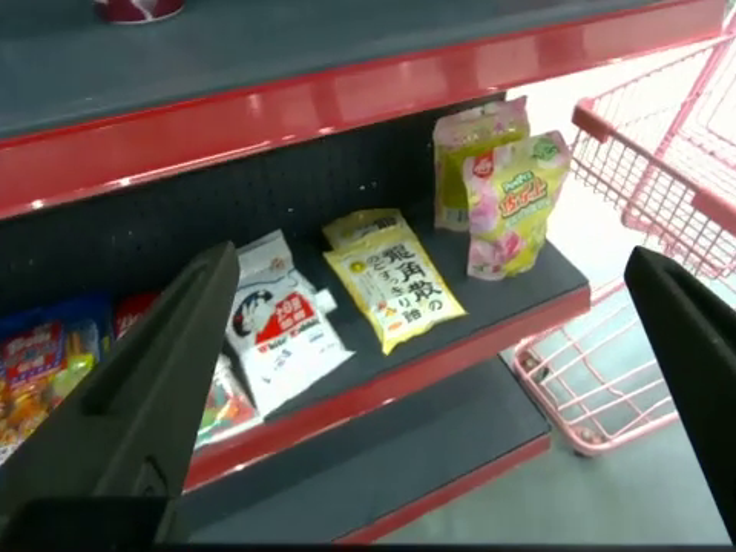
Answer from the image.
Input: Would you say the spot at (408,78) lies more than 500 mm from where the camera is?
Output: no
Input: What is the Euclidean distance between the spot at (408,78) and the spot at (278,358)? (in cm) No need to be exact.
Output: About 40 cm apart.
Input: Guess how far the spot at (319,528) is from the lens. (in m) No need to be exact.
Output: The spot at (319,528) sits about 0.90 m away.
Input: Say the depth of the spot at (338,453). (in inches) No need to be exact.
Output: About 39 in.
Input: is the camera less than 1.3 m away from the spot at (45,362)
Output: yes
